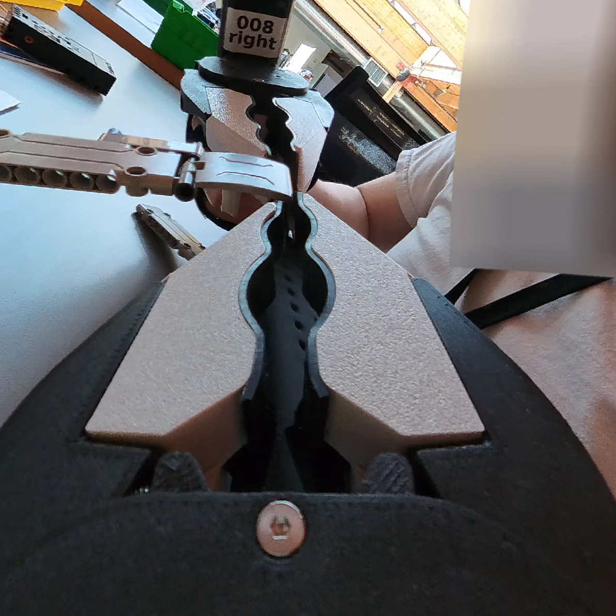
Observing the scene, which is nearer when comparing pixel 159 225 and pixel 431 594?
pixel 431 594

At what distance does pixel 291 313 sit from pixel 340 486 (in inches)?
5.07

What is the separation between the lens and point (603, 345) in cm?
26.5

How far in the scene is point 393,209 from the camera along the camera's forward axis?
50.6cm

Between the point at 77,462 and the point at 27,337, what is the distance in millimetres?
133

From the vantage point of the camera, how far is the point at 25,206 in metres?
0.219

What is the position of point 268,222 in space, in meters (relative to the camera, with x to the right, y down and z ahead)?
(-0.012, -0.026, 0.114)

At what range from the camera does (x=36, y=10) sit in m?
0.493

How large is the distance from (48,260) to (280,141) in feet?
0.436

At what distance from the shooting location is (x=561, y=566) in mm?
57

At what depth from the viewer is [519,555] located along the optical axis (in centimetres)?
5.5

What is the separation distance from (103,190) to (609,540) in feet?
0.473

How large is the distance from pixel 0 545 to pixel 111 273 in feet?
0.643

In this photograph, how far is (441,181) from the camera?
0.453 m

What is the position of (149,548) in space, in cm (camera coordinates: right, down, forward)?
(-1.9, 2.7, 5.3)

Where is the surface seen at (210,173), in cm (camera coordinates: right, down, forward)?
(-3.3, -4.7, 13.2)

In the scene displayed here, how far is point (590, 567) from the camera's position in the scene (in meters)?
0.058

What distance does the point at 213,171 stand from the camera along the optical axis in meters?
0.133

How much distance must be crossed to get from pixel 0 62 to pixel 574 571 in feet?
1.527
